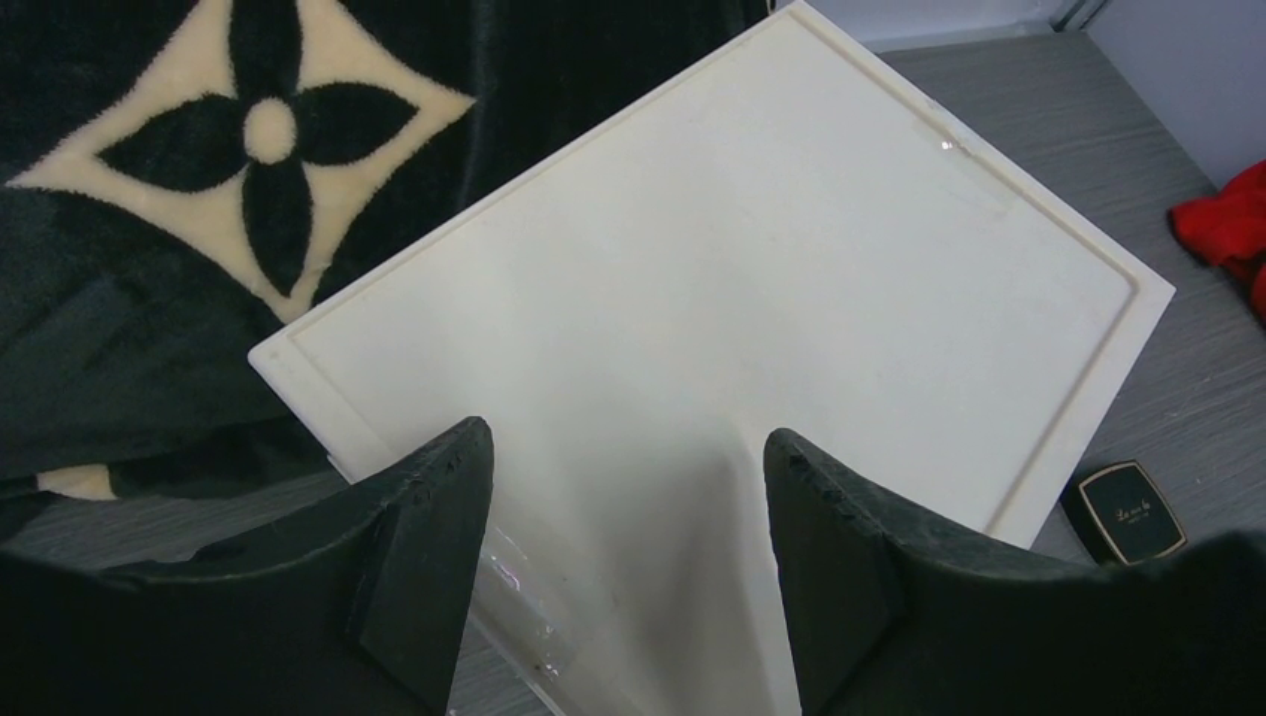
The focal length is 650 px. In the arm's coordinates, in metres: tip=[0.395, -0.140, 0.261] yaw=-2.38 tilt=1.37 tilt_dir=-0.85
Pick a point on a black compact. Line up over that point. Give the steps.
Black compact: pixel (1118, 510)
Going straight down, the gripper lands at: (615, 454)
Offset right in the picture ≈ 0.382 m
Offset up in the picture ≈ 0.063 m (measured parallel to the ground, though from here the point appears below the landing spot)
Picture right, in the arm's axes = (cos(yaw), sin(yaw)) = (cos(-2.38), sin(-2.38)) = (-0.724, -0.690)
Picture up, in the arm's axes = (-sin(yaw), cos(yaw)) = (0.690, -0.724)
Move = offset right * picture right + offset up * picture up = 0.382 * (-0.724, -0.690) + 0.063 * (0.690, -0.724) = (-0.233, -0.309) m
New position = tip + move = (0.395, -0.140) + (-0.233, -0.309) = (0.162, -0.449) m
Distance to move = sqrt((-0.233)^2 + (-0.309)^2) = 0.387 m
Already lined up (within 0.02 m)? 0.387 >= 0.02, so no
